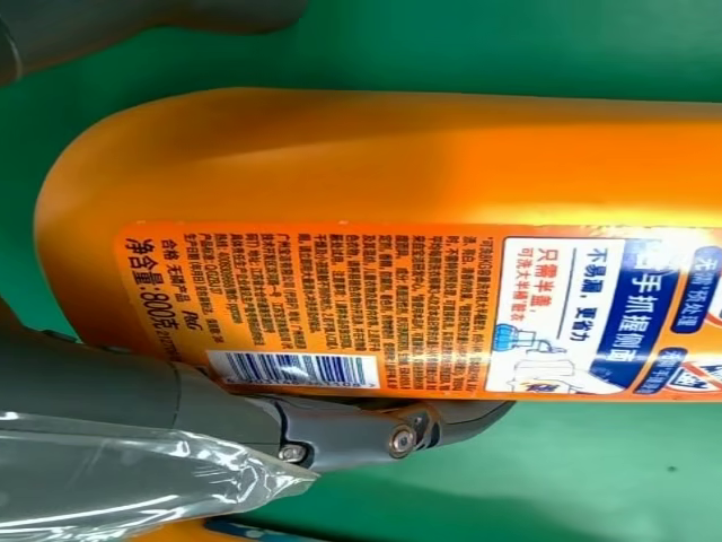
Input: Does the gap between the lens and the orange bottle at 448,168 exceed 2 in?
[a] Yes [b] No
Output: [a] Yes
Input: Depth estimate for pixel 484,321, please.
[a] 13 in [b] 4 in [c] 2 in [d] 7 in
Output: [b] 4 in
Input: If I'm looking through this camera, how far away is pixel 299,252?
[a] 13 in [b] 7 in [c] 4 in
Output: [c] 4 in
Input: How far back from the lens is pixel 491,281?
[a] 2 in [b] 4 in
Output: [b] 4 in
